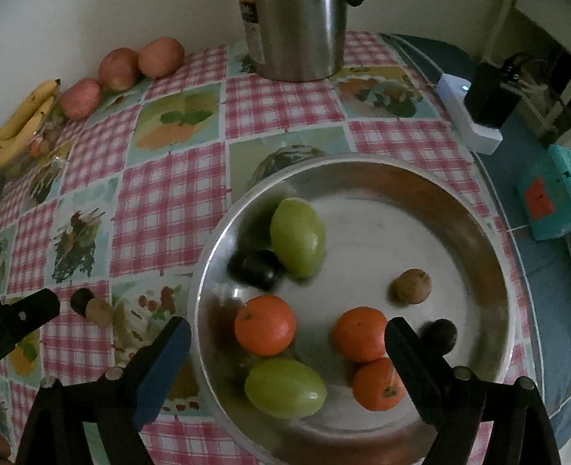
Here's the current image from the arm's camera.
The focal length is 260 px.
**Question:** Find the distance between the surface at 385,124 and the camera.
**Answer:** That's 240 millimetres.

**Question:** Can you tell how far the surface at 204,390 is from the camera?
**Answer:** 130 millimetres.

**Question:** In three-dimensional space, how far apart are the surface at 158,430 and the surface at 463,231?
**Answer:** Just about 290 millimetres.

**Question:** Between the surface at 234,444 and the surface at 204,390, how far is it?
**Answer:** About 59 millimetres, straight-line.

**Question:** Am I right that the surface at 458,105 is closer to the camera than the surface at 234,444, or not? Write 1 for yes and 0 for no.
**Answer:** 0

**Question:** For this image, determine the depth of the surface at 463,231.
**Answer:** 169 millimetres, roughly.

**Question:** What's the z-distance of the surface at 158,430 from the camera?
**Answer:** Maybe 143 millimetres.

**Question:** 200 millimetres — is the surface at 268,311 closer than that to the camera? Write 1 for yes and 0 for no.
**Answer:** 1

